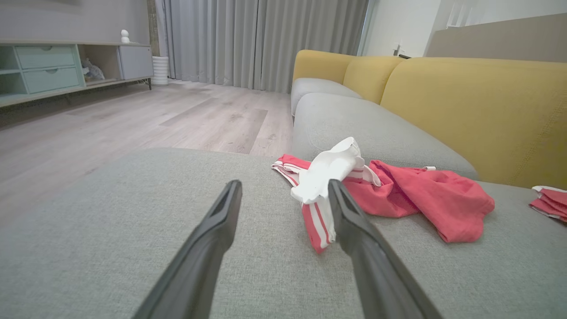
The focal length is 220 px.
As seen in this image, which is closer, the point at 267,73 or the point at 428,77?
the point at 428,77

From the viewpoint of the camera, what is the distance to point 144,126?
59.64 inches

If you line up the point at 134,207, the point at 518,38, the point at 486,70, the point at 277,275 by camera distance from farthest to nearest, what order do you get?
the point at 518,38 → the point at 486,70 → the point at 134,207 → the point at 277,275

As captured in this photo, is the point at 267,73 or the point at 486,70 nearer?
the point at 486,70

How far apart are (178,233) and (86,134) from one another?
155.0 cm

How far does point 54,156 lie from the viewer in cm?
102.7

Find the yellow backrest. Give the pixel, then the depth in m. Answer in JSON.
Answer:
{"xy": [478, 119], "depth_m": 0.751}

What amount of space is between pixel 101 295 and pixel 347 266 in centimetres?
22.3

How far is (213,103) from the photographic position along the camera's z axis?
236.1 centimetres

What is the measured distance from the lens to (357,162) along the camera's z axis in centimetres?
26.7

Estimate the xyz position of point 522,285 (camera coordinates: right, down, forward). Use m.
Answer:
(0.263, 0.127, 0.221)

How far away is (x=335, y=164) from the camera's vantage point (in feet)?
0.80

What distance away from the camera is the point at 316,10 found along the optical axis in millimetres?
3027

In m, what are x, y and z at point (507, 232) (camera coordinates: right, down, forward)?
(0.323, 0.091, 0.298)

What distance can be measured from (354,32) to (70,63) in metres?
3.32

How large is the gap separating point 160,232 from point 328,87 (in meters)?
1.95

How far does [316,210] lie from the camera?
9.02 inches

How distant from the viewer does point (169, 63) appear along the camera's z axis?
131.28 inches
